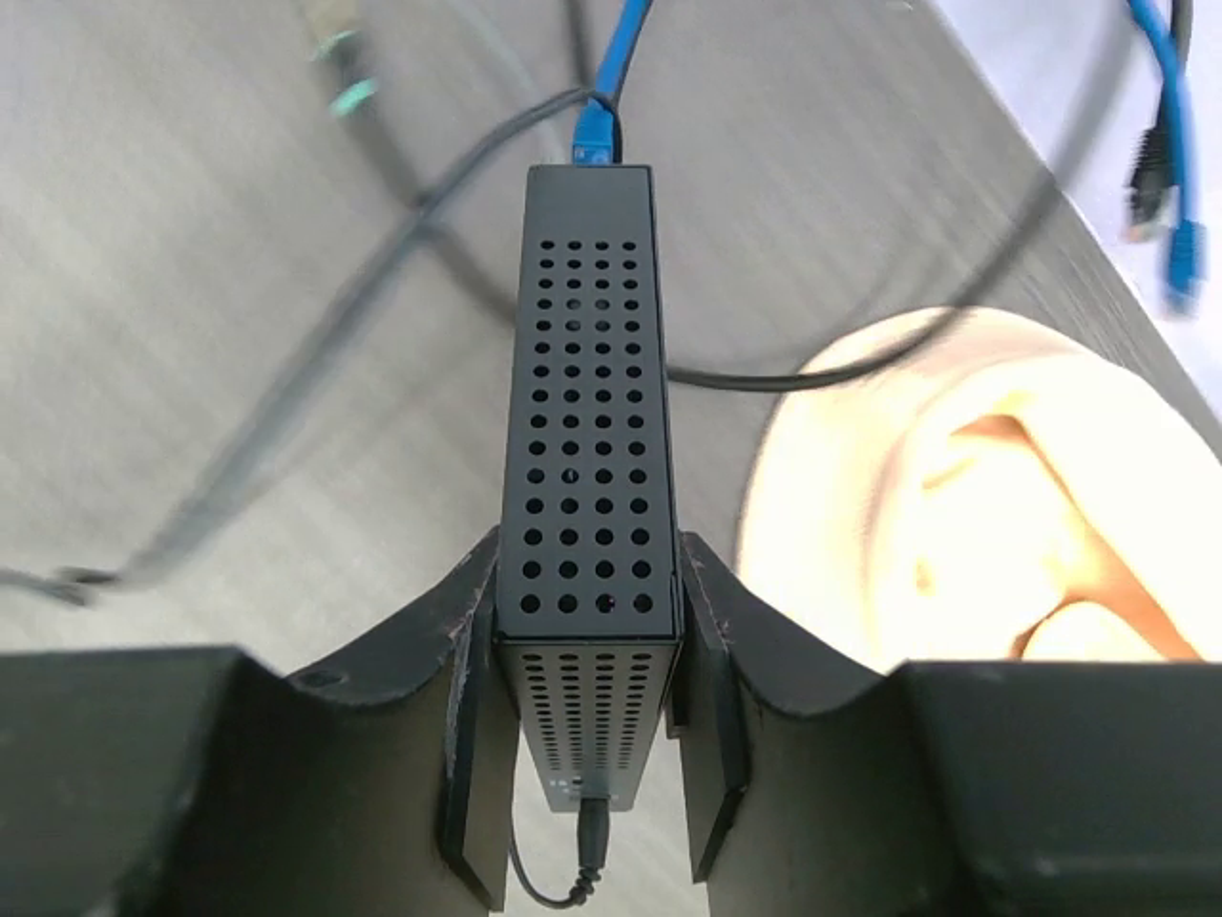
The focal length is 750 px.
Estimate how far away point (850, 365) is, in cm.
33.4
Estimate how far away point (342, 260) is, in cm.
28.6
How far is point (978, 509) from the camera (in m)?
0.319
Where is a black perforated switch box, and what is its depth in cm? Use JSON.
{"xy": [587, 574], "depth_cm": 10.4}
